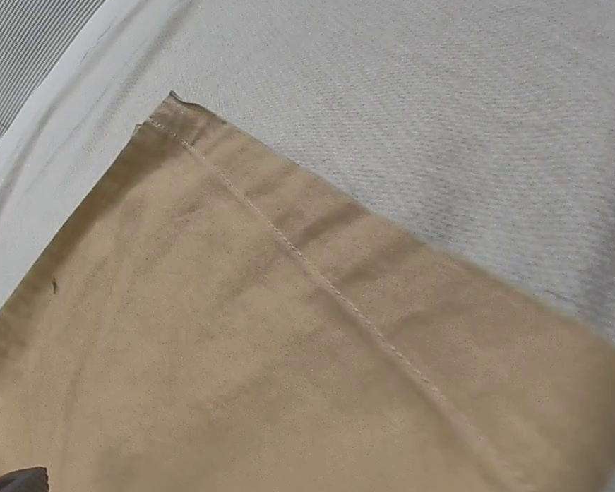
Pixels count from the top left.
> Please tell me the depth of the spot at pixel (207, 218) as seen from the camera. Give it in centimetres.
13.9cm
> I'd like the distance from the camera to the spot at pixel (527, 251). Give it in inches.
3.1in
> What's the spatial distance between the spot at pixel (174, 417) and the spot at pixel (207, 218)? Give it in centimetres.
7.5cm
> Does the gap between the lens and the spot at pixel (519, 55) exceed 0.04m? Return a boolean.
true
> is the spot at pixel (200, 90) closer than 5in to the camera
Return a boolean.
false
